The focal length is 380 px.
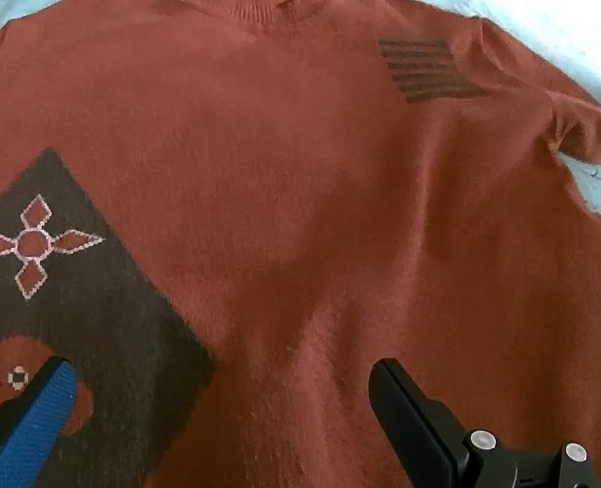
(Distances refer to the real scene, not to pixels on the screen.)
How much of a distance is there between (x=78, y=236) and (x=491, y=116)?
0.905 ft

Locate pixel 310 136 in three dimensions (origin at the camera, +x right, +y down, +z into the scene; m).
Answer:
(0.007, -0.064, 0.222)

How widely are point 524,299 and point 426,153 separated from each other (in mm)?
103

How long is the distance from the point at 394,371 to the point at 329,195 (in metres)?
0.118

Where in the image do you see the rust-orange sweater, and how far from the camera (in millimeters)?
(291, 209), 194 millimeters

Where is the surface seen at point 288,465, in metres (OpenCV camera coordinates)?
(-0.001, 0.077, 0.117)

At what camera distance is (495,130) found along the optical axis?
0.233m

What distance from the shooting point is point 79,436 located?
0.116 m

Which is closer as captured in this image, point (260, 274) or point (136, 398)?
point (136, 398)

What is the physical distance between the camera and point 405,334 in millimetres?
167

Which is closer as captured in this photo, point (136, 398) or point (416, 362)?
point (136, 398)

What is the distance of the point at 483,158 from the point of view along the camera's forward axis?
225 millimetres

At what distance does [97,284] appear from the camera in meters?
0.152

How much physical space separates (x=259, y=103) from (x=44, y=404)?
0.674ft

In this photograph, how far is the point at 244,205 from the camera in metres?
0.190

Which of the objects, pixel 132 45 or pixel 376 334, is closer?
pixel 376 334

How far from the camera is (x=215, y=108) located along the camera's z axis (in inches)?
8.55

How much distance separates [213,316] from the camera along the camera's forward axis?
0.513ft
